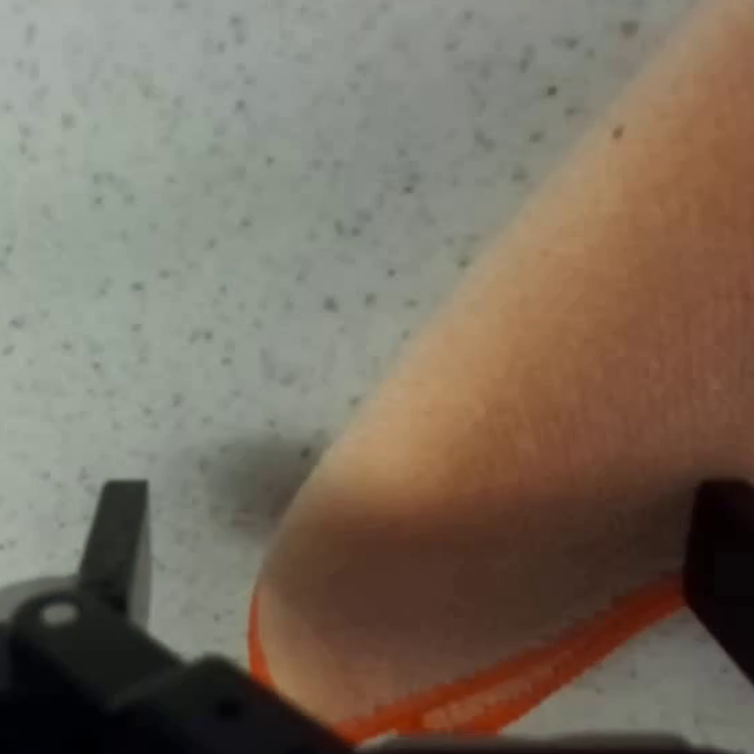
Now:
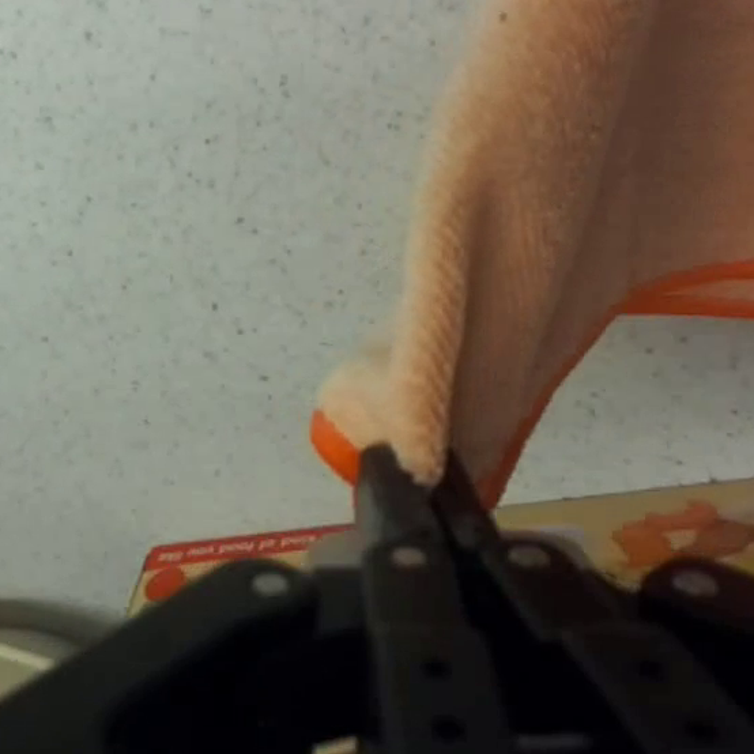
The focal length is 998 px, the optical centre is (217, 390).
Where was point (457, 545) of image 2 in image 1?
on the gripper
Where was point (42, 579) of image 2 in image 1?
out of view
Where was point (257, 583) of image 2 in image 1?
on the gripper
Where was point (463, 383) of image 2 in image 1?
moved
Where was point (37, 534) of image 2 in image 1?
out of view
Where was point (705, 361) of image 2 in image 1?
out of view
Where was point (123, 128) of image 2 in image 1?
out of view
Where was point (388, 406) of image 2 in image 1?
moved
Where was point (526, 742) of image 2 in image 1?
on the gripper
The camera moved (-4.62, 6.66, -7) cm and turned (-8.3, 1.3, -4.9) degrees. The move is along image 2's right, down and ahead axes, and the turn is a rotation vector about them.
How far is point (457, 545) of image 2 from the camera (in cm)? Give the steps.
In image 1: it moves with the camera, so can't triangulate
Estimated depth ≈ 13.6 cm
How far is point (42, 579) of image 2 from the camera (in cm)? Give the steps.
In image 1: out of view, so can't triangulate
Estimated depth ≈ 39.9 cm
